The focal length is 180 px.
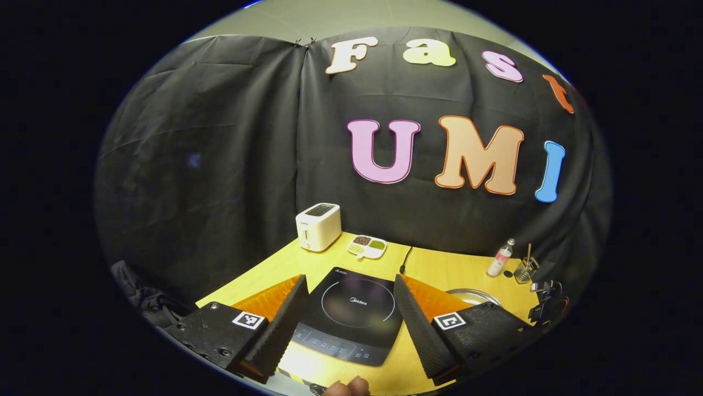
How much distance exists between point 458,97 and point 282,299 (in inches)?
29.61

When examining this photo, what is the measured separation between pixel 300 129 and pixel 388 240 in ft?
2.348

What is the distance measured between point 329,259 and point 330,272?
0.538ft

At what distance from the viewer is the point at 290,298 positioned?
0.095 meters

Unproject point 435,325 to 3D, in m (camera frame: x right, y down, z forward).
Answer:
(0.042, 0.070, 0.061)

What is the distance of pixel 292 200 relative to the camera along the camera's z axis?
844 mm

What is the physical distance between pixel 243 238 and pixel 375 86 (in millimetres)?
930

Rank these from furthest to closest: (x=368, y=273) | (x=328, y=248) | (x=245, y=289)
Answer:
(x=328, y=248), (x=368, y=273), (x=245, y=289)

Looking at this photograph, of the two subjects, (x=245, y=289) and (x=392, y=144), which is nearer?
(x=245, y=289)

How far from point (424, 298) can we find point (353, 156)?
2.172 feet

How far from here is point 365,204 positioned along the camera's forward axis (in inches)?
29.39

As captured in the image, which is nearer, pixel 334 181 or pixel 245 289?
pixel 245 289

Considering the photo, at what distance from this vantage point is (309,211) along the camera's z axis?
0.709m

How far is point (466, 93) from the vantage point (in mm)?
416

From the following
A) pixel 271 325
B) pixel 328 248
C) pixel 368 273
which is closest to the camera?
pixel 271 325

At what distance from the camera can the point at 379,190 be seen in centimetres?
69.9

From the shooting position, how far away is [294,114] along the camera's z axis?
71.7cm

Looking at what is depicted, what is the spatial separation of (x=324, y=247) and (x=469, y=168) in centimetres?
65.5

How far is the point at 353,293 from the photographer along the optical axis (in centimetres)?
39.7

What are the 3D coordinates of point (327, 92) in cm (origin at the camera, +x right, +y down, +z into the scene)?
(-11.3, -55.4, 62.8)

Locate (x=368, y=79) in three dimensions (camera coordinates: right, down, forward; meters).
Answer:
(0.065, -0.563, 0.537)

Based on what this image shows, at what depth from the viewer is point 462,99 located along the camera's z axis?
43.4cm

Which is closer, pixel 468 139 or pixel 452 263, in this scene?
pixel 468 139
